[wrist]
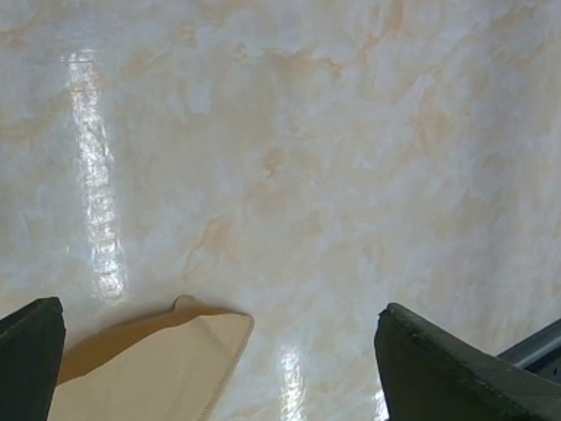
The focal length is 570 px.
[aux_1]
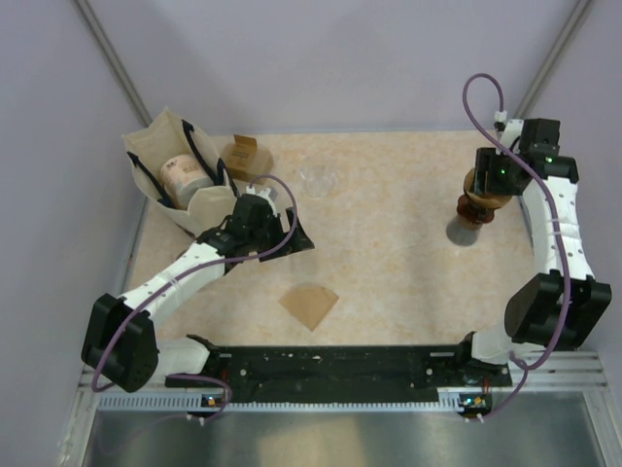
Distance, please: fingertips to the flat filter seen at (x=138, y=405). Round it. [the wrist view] Distance is 14 cm.
